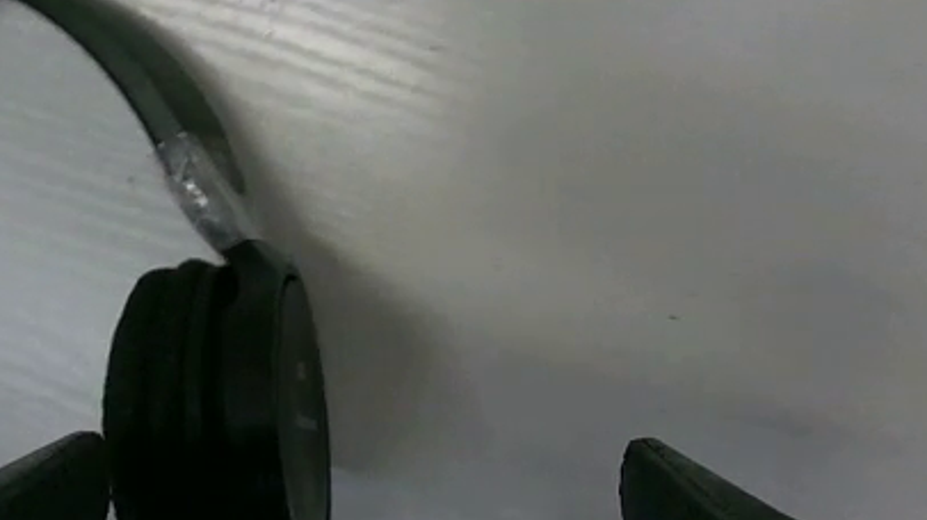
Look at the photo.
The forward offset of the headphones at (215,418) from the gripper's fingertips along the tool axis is 1cm.
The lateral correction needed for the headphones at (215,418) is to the left.
